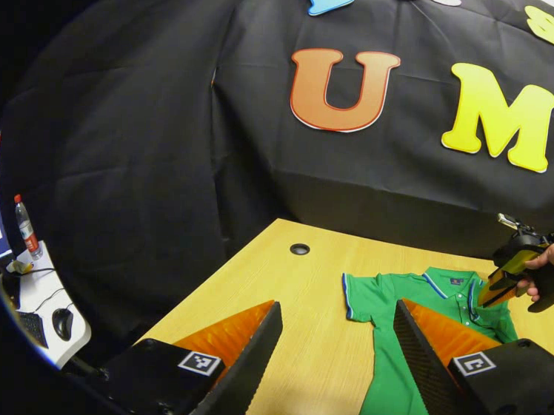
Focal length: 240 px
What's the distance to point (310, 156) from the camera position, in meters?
0.675 m or so.
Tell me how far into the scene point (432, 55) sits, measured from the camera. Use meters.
I'd estimate 0.413 m.
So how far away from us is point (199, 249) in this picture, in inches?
Around 30.6 in.
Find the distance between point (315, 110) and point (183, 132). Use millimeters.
It comes to 384 mm.
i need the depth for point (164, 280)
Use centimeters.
71.5 cm or so.
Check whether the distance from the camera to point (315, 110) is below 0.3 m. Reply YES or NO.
NO
